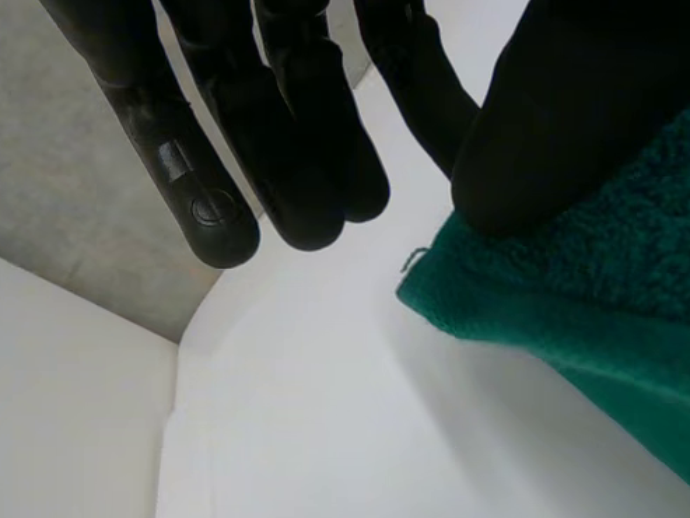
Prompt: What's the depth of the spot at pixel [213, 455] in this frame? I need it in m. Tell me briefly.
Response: Somewhere near 0.381 metres.

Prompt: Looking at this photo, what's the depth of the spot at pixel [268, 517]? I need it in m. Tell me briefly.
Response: Looks like 0.285 metres.

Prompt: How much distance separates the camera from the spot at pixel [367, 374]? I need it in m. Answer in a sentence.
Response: I'd estimate 0.278 metres.

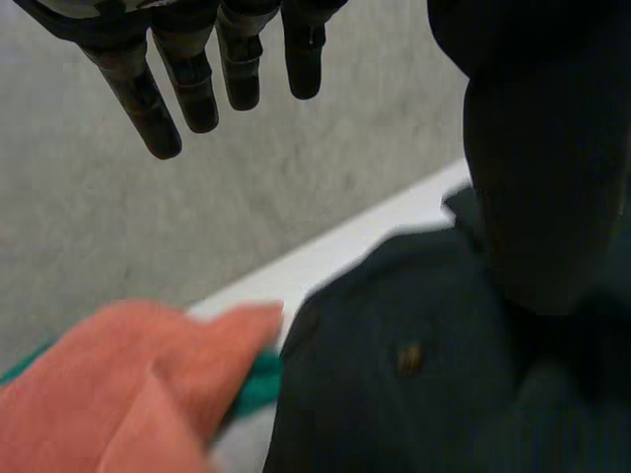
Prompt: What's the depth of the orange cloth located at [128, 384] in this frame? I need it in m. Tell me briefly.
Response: Somewhere near 0.319 metres.

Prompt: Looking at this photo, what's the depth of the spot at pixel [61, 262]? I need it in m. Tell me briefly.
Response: Looks like 0.554 metres.

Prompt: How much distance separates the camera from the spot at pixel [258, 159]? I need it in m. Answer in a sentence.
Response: I'd estimate 0.673 metres.

